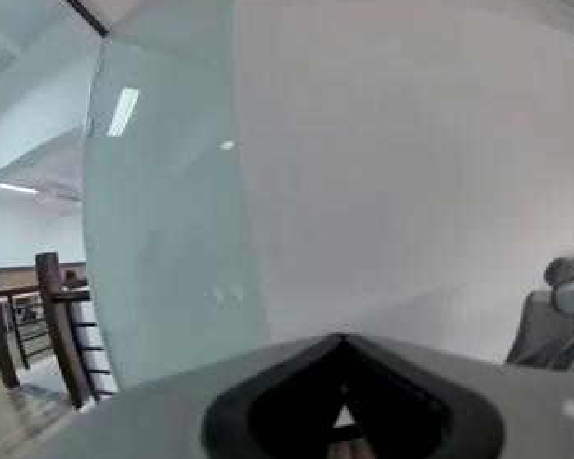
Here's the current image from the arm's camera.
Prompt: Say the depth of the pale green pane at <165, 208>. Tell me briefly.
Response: Maybe 0.671m.

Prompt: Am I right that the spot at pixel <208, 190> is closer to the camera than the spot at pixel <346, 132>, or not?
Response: Yes

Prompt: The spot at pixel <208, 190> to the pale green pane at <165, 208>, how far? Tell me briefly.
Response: Just about 0.167m.

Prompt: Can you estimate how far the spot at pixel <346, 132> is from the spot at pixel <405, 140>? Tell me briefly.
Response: Roughly 0.282m in a straight line.

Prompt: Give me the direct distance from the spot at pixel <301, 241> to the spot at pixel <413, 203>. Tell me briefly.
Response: I'd say 0.529m.

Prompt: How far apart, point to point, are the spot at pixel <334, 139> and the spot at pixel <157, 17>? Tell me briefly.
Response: Just about 0.898m.

